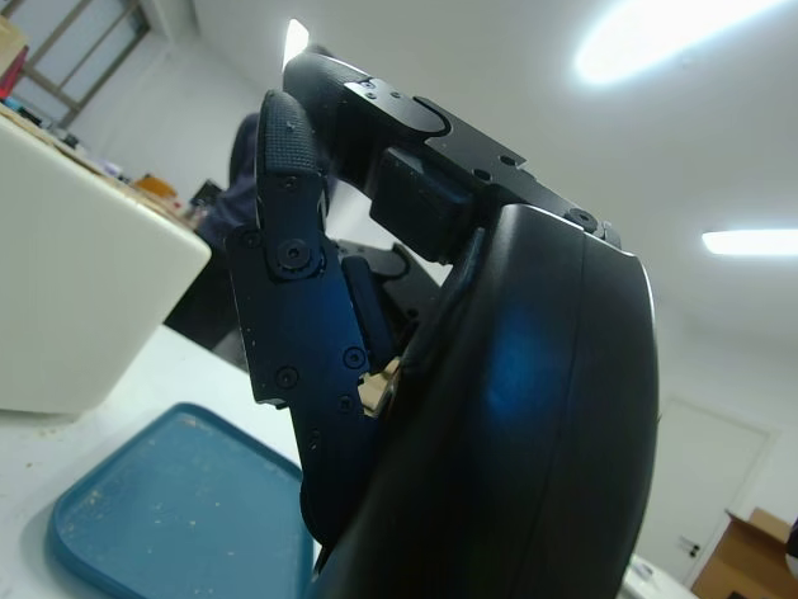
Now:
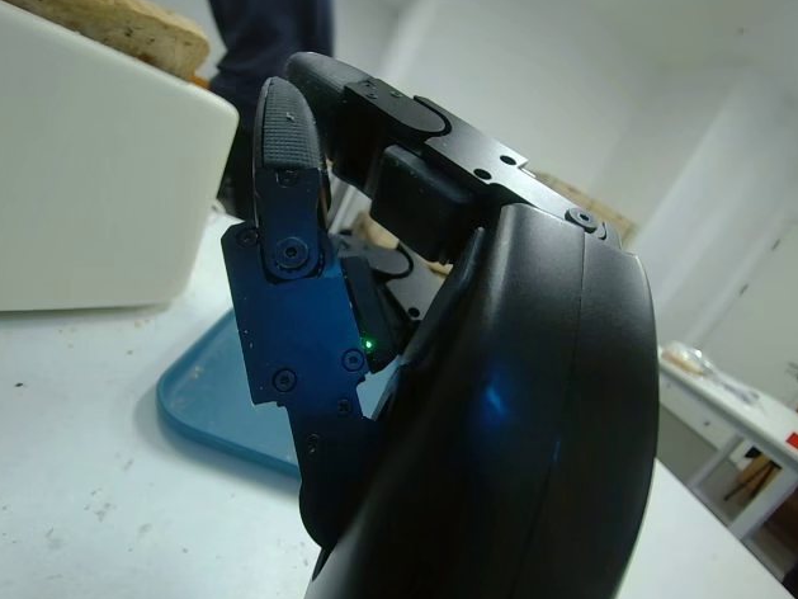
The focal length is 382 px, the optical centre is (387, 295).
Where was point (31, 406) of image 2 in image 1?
out of view
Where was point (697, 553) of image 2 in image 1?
out of view
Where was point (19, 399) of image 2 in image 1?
out of view
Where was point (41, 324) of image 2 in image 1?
out of view
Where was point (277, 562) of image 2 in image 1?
out of view
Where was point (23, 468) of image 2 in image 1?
out of view
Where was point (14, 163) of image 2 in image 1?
out of view
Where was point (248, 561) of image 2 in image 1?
out of view
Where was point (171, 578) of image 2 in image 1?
out of view
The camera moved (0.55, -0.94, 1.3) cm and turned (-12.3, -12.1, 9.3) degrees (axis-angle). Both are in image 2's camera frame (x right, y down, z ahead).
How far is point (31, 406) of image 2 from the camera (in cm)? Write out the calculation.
Same point in image 1: out of view, so can't triangulate
Estimated depth ≈ 18.5 cm
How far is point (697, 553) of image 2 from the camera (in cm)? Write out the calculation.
Same point in image 1: out of view, so can't triangulate
Estimated depth ≈ 34.5 cm
